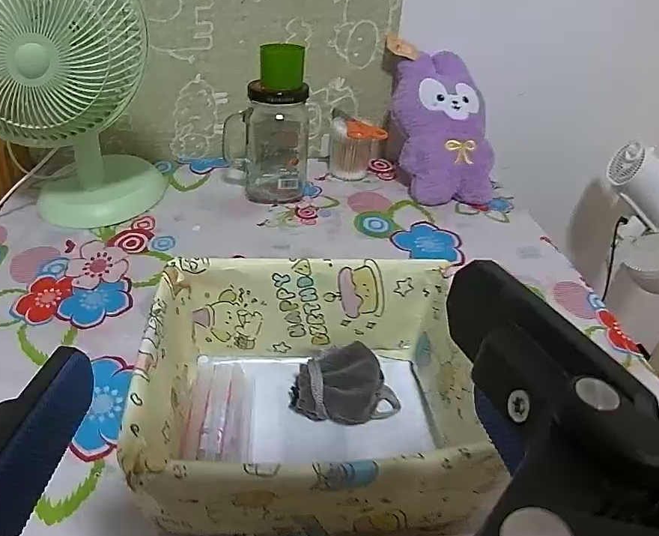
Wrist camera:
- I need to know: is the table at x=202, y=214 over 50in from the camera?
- no
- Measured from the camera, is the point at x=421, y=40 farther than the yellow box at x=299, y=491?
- yes
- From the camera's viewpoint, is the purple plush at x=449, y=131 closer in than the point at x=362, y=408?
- no
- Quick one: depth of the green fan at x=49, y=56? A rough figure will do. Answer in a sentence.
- The green fan at x=49, y=56 has a depth from the camera of 13in.
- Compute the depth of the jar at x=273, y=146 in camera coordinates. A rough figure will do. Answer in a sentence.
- The image puts the jar at x=273, y=146 at a depth of 20in.
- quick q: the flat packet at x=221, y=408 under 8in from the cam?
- no
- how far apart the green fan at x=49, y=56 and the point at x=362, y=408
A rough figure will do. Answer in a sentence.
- The Euclidean distance from the green fan at x=49, y=56 to the point at x=362, y=408 measures 15in.
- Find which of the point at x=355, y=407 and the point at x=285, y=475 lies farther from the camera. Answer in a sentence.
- Between the point at x=355, y=407 and the point at x=285, y=475, the object deeper in the scene is the point at x=355, y=407.
